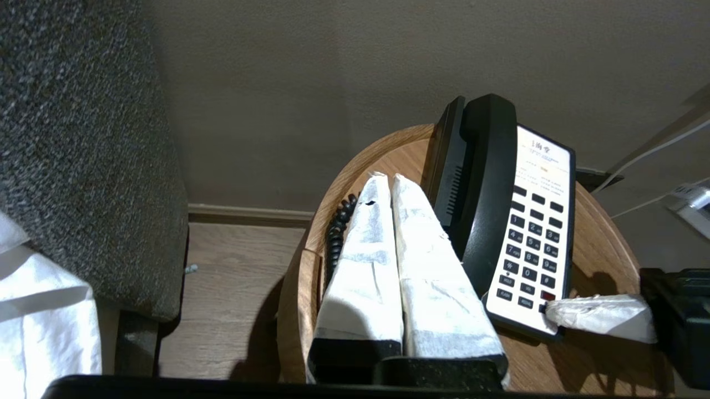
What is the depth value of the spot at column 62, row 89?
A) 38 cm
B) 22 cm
B) 22 cm
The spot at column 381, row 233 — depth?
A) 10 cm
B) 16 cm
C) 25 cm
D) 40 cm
A) 10 cm
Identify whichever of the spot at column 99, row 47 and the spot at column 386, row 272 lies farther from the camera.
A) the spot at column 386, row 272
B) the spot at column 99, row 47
B) the spot at column 99, row 47
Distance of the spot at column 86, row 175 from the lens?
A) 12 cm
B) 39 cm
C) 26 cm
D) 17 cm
C) 26 cm
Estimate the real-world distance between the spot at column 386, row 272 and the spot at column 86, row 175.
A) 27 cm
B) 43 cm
A) 27 cm
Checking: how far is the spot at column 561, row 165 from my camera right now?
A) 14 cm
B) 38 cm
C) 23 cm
B) 38 cm
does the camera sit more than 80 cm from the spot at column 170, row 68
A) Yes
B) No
B) No
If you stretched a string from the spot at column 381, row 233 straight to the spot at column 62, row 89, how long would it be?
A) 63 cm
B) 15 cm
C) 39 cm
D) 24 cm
D) 24 cm
